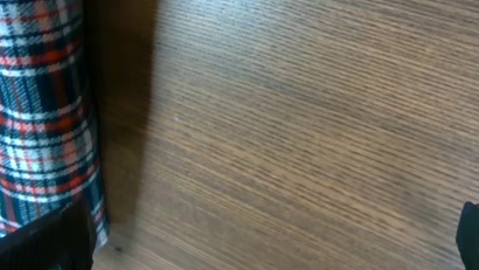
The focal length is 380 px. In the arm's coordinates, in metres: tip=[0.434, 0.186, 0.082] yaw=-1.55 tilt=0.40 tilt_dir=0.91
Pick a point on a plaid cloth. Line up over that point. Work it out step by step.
Plaid cloth: pixel (6, 157)
Spot straight below the gripper: (345, 122)
Error right in the image: about -0.172 m
Error up in the image: about -0.023 m
Image right, in the arm's axes = (cos(yaw), sin(yaw)) = (cos(-1.55), sin(-1.55)) = (0.021, -1.000)
Image up, in the arm's axes = (-sin(yaw), cos(yaw)) = (1.000, 0.021)
Move = error right * image right + error up * image up = -0.172 * (0.021, -1.000) + (-0.023) * (1.000, 0.021) = (-0.027, 0.172) m
New position = tip + move = (0.434, 0.186) + (-0.027, 0.172) = (0.407, 0.358) m
Distance to move = sqrt((-0.027)^2 + 0.172^2) = 0.174 m
Lined up before the move (within 0.02 m)? 0.174 >= 0.02, so no
